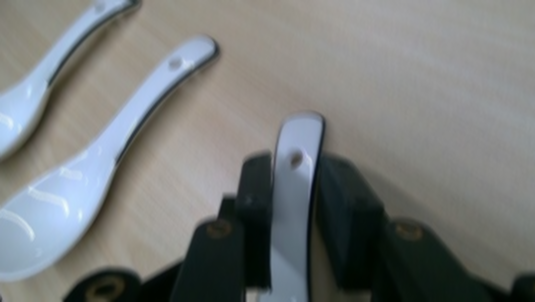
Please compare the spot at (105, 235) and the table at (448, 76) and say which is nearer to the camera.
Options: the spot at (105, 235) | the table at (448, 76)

the table at (448, 76)

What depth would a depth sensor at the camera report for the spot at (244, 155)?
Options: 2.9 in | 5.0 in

5.0 in

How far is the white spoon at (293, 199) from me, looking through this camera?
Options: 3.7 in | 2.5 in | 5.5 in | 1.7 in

3.7 in

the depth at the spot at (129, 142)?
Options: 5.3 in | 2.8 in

5.3 in

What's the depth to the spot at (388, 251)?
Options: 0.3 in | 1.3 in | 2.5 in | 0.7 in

2.5 in

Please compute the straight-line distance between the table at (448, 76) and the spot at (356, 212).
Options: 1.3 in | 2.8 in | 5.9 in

2.8 in

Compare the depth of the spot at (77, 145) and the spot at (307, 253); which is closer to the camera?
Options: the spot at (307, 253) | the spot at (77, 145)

the spot at (307, 253)

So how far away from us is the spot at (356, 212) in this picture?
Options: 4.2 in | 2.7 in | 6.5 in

2.7 in

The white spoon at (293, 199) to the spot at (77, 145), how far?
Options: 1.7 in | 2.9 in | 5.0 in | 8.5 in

5.0 in

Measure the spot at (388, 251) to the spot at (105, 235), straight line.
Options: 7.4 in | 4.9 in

4.9 in

